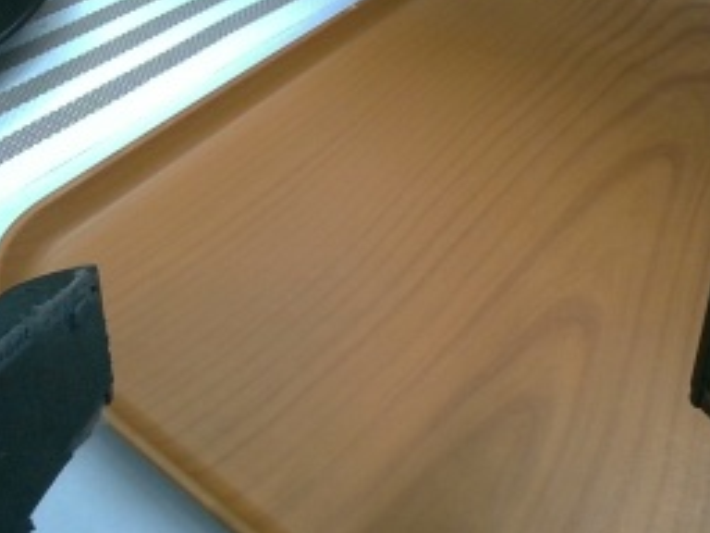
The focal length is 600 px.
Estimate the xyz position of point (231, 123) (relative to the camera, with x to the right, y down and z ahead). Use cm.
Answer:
(-4.5, -5.2, 21.7)

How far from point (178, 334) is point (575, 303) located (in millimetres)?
116

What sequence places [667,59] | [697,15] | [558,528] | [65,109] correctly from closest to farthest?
[558,528]
[65,109]
[667,59]
[697,15]

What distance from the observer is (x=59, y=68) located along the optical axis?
0.234m

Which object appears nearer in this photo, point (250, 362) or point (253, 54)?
point (250, 362)

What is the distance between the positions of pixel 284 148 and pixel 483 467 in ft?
0.409

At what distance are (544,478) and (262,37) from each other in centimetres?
21.1

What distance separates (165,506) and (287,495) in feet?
0.090

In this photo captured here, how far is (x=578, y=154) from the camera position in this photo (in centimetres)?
22.9

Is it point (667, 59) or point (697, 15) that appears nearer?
point (667, 59)

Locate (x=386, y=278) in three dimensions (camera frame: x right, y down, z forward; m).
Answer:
(0.010, 0.004, 0.181)

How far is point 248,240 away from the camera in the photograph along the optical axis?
0.184 meters

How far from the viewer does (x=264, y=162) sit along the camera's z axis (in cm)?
20.7

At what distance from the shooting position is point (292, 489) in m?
0.139

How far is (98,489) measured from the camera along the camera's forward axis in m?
0.137

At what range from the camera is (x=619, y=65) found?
27.3 cm

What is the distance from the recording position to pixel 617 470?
0.151 m

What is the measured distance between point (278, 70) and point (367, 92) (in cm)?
3.6

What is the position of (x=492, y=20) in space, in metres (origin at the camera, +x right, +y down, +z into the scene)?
(0.066, -0.118, 0.286)

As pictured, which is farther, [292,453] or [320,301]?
[320,301]

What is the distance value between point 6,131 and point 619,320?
0.215 meters

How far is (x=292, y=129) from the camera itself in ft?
0.720

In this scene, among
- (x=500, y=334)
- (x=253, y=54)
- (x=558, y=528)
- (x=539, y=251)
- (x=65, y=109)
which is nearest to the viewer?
(x=558, y=528)
